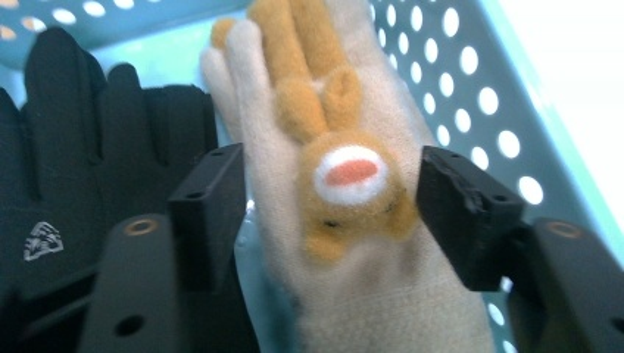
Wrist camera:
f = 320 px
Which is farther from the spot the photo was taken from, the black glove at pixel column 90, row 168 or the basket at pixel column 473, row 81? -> black glove
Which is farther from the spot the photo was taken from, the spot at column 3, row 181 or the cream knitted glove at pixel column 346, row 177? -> spot at column 3, row 181
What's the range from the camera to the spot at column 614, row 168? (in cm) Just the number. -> 17.0
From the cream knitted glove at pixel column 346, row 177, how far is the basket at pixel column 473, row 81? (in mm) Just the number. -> 53
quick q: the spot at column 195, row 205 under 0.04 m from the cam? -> no
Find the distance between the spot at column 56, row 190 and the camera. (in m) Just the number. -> 0.126
